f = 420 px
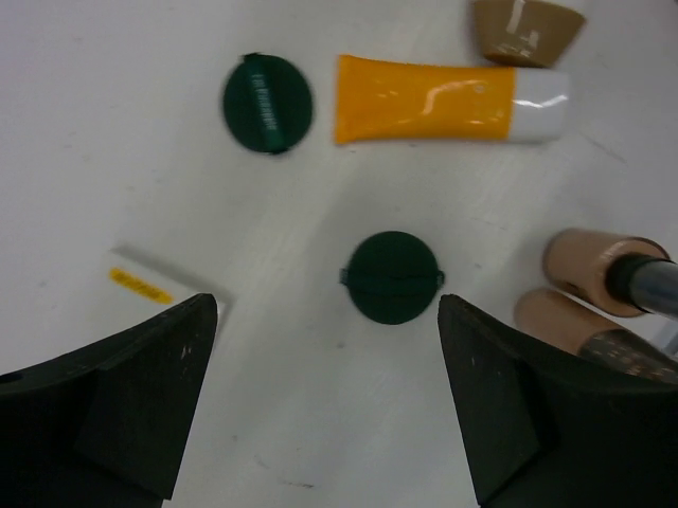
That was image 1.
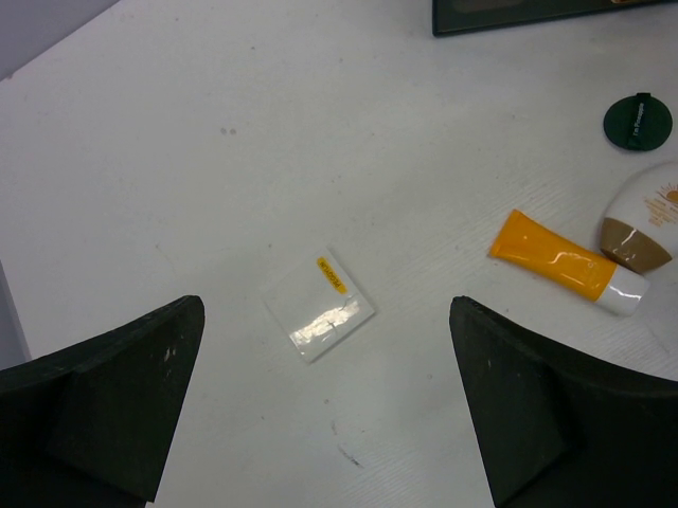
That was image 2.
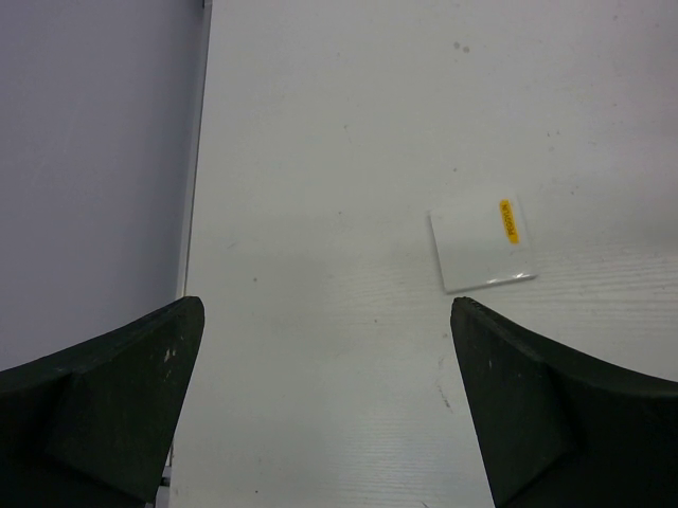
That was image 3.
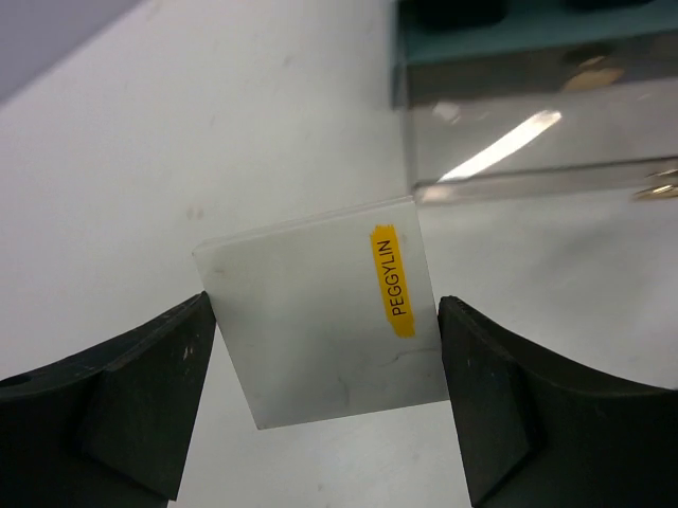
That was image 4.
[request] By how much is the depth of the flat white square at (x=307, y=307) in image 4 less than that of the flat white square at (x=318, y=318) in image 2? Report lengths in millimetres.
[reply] 221
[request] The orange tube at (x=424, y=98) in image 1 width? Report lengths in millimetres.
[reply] 35
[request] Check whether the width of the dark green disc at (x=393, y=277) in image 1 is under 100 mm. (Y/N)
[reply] Y
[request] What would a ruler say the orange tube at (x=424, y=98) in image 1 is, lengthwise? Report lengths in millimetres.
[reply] 116
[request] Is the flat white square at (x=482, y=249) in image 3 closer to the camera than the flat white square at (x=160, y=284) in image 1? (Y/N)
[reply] N
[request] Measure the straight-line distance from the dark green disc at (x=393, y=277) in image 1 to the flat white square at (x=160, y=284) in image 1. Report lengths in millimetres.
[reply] 133
